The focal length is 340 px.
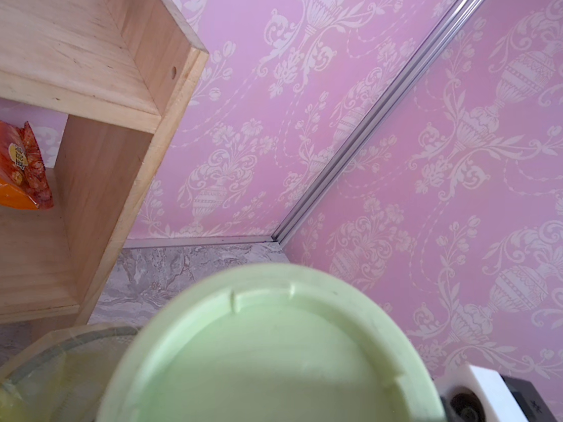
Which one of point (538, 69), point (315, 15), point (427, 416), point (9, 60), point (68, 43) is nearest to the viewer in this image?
point (427, 416)

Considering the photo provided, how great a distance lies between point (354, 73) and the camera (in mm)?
748

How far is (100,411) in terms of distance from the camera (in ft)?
0.23

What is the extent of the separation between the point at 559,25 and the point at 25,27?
84.3 cm

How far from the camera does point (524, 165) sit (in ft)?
2.24

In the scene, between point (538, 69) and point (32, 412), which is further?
point (538, 69)

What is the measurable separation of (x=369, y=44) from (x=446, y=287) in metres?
0.52

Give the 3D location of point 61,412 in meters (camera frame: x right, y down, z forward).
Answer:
(-0.185, 0.160, 0.279)

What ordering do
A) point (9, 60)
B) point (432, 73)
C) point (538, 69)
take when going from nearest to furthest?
1. point (9, 60)
2. point (538, 69)
3. point (432, 73)

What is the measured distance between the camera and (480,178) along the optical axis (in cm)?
73.4

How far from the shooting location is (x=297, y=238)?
3.456 feet

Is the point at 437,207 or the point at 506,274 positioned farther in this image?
the point at 437,207

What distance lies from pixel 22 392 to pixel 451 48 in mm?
910

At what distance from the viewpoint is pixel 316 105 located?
2.485ft

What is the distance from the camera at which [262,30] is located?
0.56 meters

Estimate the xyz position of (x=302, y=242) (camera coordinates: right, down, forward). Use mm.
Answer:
(64, 91, 1038)

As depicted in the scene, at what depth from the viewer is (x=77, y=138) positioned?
37.3cm

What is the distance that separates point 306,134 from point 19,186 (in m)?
0.58

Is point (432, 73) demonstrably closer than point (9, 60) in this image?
No

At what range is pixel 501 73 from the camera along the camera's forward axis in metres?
0.72

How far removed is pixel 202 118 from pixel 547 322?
736 millimetres

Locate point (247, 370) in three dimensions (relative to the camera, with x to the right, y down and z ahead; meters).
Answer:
(-0.008, 0.036, 0.080)

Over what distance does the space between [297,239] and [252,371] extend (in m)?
0.98
